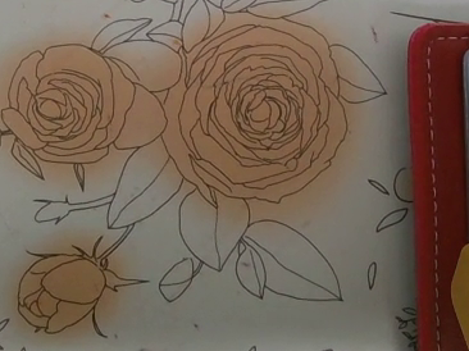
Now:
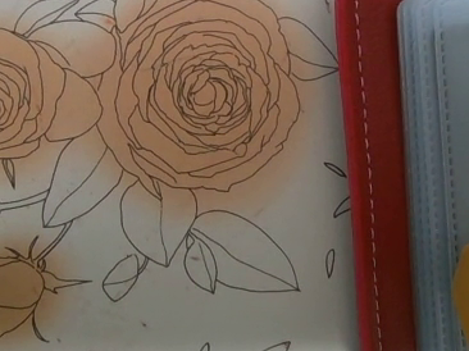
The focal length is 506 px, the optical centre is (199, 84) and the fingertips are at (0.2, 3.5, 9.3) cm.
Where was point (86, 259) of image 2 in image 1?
[145, 260]
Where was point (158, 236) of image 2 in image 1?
[212, 241]
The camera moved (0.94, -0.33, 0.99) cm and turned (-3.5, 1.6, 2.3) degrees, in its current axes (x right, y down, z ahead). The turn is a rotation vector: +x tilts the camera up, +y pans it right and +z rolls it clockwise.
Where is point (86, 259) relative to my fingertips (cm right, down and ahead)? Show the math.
Same point in image 1: (145, 260)
Lens distortion: small
With the camera's turn undone = (145, 260) rotated by (3.5, -1.6, -2.3) degrees = (138, 229)
Shift in x = 138 − 86 = 52 px
Pixels from centre = 138 − 199 = -61 px
Depth = (focal length × move right − pixels from centre × move ahead) ÷ shift = (506 × 0.94 − (-61) × 0.99) ÷ 52 = (475.64 − (-60.39)) ÷ 52 = 536.03 ÷ 52 = 10.3 cm
Right of the camera = (x − centre x) × depth ÷ focal length = (86 − 199) × 10.3 ÷ 506 = -2.3 cm
Down from the camera = (y − centre y) × depth ÷ focal length = (259 − 84) × 10.3 ÷ 506 = 3.6 cm
Offset = (right, down, depth) − fingertips = (-2.3, 3.6, 10.3) − (0.2, 3.5, 9.3) = (-2.5, 0.1, 1.0) cm
Between the fingers? maybe
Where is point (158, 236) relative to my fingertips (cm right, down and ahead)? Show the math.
Same point in image 1: (212, 241)
Lens distortion: small
With the camera's turn undone = (212, 241) rotated by (3.5, -1.6, -2.3) degrees = (203, 207)
Shift in x = 203 − 158 = 45 px
Pixels from centre = 203 − 199 = 4 px
Depth = (focal length × move right − pixels from centre × move ahead) ÷ shift = (506 × 0.94 − 4 × 0.99) ÷ 45 = (475.64 − 3.96) ÷ 45 = 471.68 ÷ 45 = 10.5 cm
Right of the camera = (x − centre x) × depth ÷ focal length = (158 − 199) × 10.5 ÷ 506 = -0.9 cm
Down from the camera = (y − centre y) × depth ÷ focal length = (236 − 84) × 10.5 ÷ 506 = 3.2 cm
Offset = (right, down, depth) − fingertips = (-0.9, 3.2, 10.5) − (0.2, 3.5, 9.3) = (-1.1, -0.3, 1.2) cm
Between the fingers? maybe
